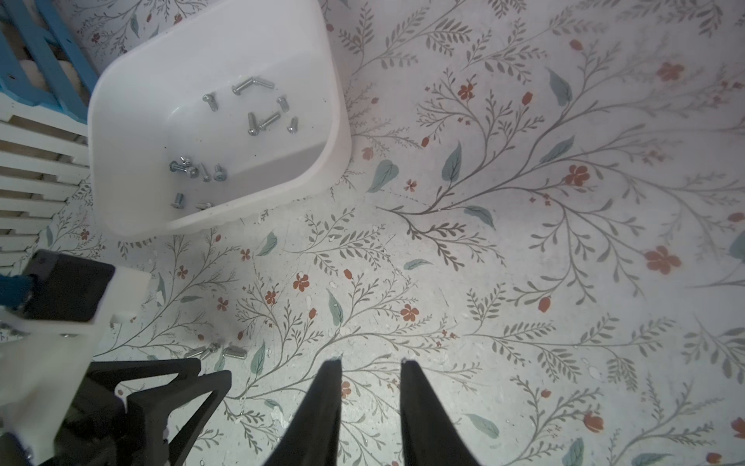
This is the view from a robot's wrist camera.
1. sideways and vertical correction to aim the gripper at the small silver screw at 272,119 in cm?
left by 10.0 and up by 6.2
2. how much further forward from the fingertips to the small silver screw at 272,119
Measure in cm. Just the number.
21.9
